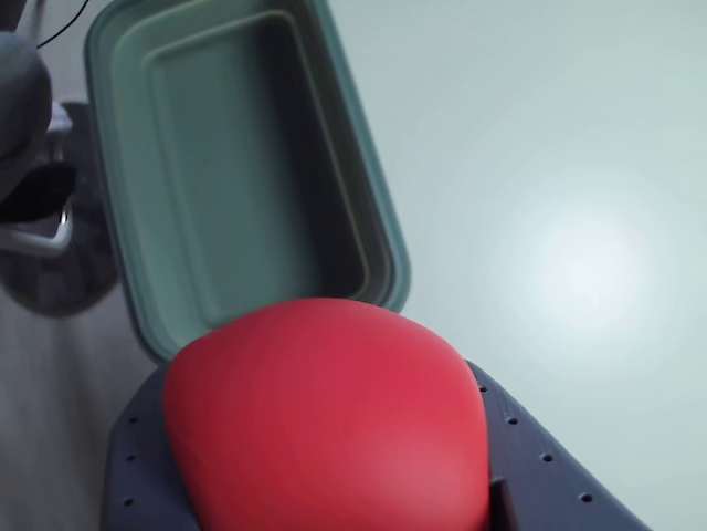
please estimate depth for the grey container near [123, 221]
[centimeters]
24.5 centimeters

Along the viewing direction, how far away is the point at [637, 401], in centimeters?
29.9 centimeters

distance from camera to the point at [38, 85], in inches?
18.7 inches

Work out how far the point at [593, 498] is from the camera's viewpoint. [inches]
3.2 inches

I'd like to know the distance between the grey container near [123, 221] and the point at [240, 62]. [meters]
0.106 meters

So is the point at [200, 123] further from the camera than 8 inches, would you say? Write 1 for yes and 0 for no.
1

